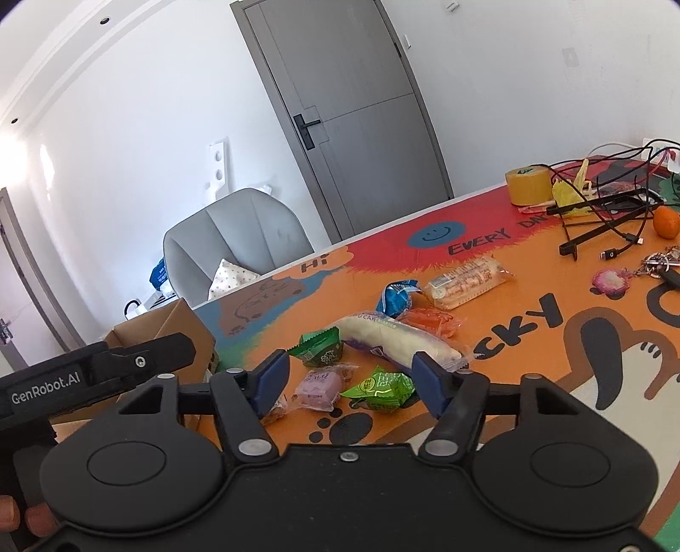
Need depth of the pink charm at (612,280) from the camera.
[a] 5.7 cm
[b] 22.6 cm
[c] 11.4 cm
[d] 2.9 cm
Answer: b
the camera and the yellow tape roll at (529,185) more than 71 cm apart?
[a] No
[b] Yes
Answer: a
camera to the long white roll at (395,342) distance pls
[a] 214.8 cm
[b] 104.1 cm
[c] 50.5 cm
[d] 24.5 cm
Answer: d
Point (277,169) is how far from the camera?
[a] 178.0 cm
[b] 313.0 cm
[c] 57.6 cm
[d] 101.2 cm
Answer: a
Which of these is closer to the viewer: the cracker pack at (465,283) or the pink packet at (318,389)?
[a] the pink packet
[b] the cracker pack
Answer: a
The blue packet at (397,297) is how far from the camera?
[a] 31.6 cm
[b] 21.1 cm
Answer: a
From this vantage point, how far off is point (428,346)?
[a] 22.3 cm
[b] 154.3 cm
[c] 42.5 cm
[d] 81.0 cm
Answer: a
